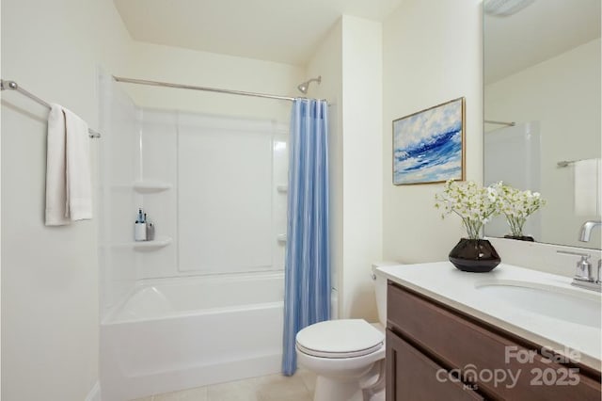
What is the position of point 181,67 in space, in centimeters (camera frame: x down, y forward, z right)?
(-120, 250, -108)

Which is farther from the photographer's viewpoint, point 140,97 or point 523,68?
point 140,97

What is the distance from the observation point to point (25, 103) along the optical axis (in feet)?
3.46

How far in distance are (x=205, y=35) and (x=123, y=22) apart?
1.92 feet

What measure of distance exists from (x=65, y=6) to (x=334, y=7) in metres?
1.52

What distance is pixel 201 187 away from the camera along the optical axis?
2.61 m

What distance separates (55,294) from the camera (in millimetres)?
1250

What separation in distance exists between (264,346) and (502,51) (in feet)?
7.24

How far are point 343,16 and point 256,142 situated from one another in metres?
1.31

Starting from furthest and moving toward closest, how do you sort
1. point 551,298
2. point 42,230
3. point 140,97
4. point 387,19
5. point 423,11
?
point 140,97 > point 387,19 > point 423,11 > point 42,230 > point 551,298

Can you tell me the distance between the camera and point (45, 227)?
117 cm

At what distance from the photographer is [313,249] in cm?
202

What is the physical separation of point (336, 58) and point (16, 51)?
1754 mm

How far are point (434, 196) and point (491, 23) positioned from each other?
2.87ft

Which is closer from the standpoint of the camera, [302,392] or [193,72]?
[302,392]

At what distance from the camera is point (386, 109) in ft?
6.61

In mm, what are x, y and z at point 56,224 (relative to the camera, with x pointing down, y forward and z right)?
(101, 1169, -1029)

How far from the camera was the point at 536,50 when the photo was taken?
116 centimetres

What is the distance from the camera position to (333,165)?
2123 millimetres

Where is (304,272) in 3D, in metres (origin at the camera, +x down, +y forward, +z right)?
(0.51, 1.97, 0.02)

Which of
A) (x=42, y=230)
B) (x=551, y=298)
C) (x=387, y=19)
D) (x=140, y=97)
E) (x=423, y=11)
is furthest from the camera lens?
(x=140, y=97)

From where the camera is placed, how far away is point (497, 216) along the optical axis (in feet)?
4.20

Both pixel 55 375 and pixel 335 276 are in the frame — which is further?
pixel 335 276
